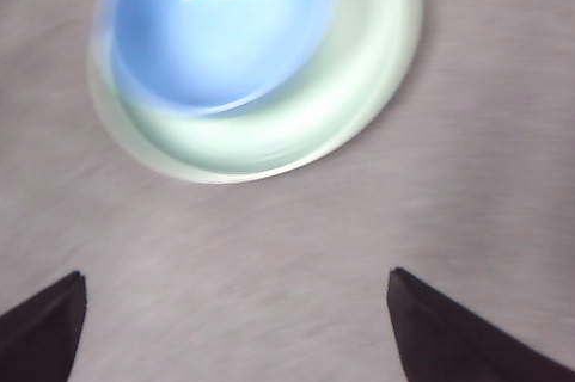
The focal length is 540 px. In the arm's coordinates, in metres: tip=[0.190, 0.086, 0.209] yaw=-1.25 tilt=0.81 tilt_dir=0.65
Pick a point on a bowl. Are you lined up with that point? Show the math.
Bowl: pixel (221, 6)
Spot straight below the gripper: (348, 338)
Gap right in the picture ≈ -0.072 m
Gap up in the picture ≈ 0.224 m
Picture right, in the arm's axes = (cos(yaw), sin(yaw)) = (cos(-1.25), sin(-1.25)) = (0.315, -0.949)
Picture up, in the arm's axes = (-sin(yaw), cos(yaw)) = (0.949, 0.315)
Move = gap right × picture right + gap up × picture up = -0.072 × (0.315, -0.949) + 0.224 × (0.949, 0.315) = (0.190, 0.139) m
New position = tip + move = (0.190, 0.086) + (0.190, 0.139) = (0.380, 0.225) m
Length of the move = √(0.190² + 0.139²) = 0.235 m
Lined up (within 0.02 m)? 0.235 ≥ 0.02, so no
